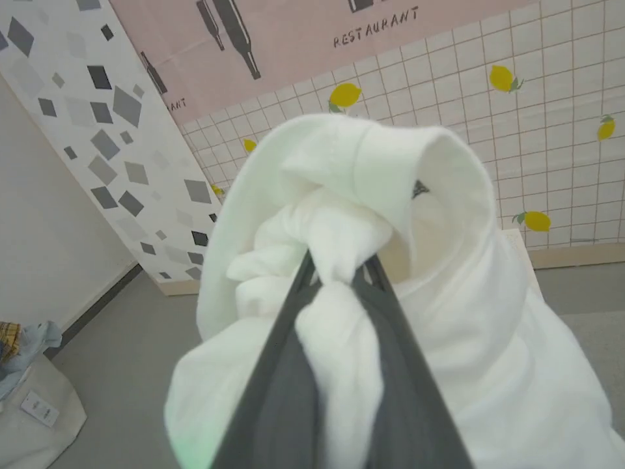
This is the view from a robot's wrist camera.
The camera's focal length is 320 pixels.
Tell me the distance between the surface at (142,65) and the surface at (522,214).
(A) 10.6cm (B) 47.5cm (C) 22.5cm (D) 100.5cm
Answer:
D
Tell me the distance between the surface at (527,56) and the surface at (556,208).
(A) 19.7cm (B) 35.2cm (C) 11.0cm
Answer:
B
Tell me the distance between the surface at (148,279) and the surface at (133,67).
(A) 111.0cm (B) 178.2cm
Answer:
A
Are the camera and the surface at (437,83) less than 100cm apart?
(A) No (B) Yes
Answer:
B
What's the camera's distance to the surface at (522,214)?
(A) 119.4cm (B) 313.3cm (C) 73.7cm (D) 193.4cm
Answer:
C
Estimate the distance between the camera and the surface at (527,56).
(A) 55.7cm (B) 78.6cm
Answer:
A
